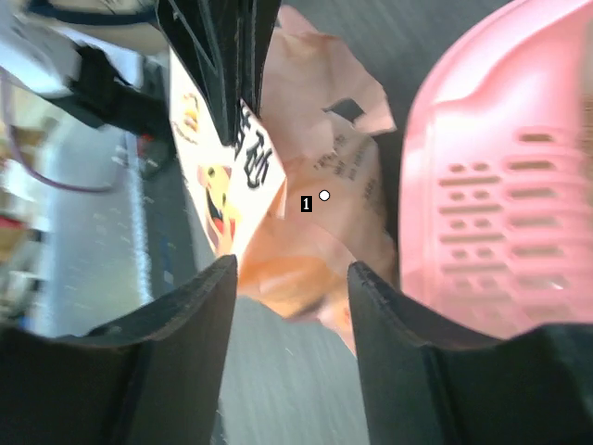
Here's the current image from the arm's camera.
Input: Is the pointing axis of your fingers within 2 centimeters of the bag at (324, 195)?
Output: No.
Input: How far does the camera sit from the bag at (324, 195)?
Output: ~21.5 centimeters.
